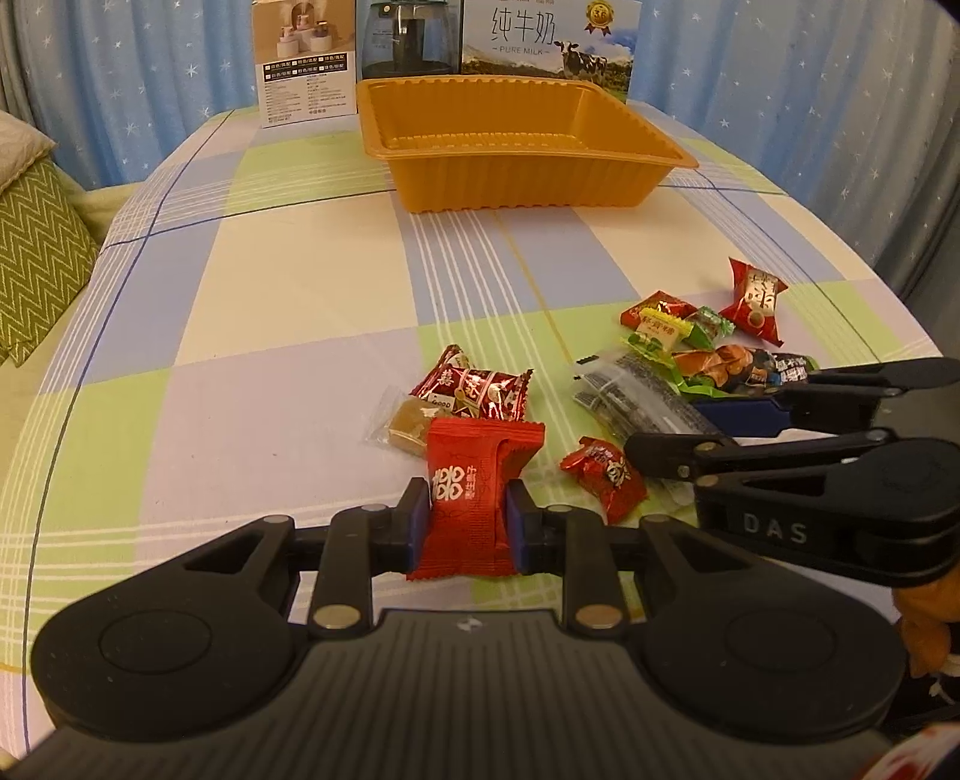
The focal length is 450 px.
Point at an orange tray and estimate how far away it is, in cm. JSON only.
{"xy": [561, 150], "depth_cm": 28.6}
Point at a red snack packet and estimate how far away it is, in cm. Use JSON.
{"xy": [601, 470], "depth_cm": 17.8}
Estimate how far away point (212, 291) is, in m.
0.263
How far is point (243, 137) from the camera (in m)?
0.465
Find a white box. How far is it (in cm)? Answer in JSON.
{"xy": [305, 44], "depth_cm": 42.2}
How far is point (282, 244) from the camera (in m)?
0.300
